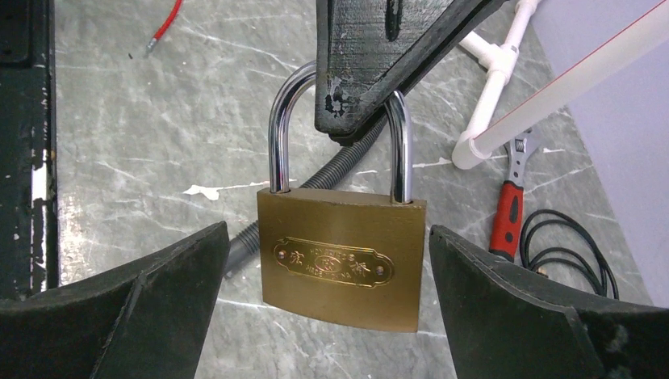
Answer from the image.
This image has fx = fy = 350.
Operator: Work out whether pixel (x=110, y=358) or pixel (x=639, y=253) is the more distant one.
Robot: pixel (x=639, y=253)
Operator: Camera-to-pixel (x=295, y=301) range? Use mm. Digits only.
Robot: 140
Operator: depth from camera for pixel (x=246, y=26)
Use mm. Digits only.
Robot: 429
